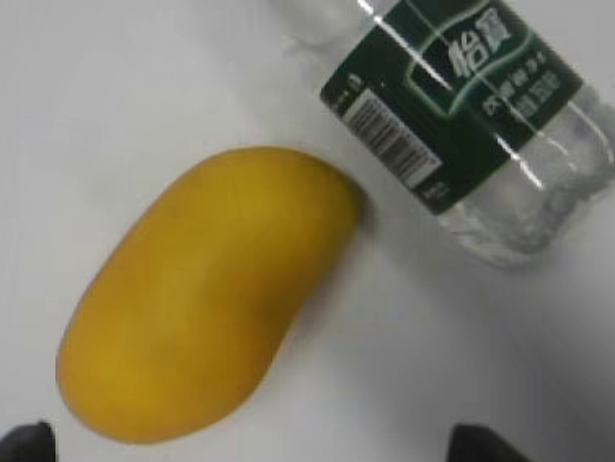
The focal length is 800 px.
Question: Using column numbers that increase to the right, is the column of the yellow mango the smaller number compared with the bottle near (459, 97)?
Answer: yes

Question: With pixel x growing to the right, is the x of the yellow mango minus the x of the bottle near (459, 97) negative or positive?
Answer: negative

Question: Would a line sliding down from the top of the photo reach the yellow mango before the bottle near (459, 97)?
Answer: no

